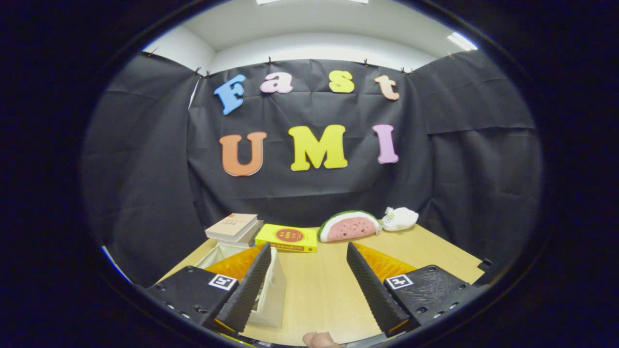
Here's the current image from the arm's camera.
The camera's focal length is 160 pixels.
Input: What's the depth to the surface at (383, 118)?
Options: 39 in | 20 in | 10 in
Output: 39 in
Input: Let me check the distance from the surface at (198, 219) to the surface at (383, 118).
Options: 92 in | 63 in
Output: 63 in
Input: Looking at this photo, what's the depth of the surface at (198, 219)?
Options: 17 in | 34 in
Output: 34 in
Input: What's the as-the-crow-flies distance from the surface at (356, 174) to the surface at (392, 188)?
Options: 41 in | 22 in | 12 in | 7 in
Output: 12 in
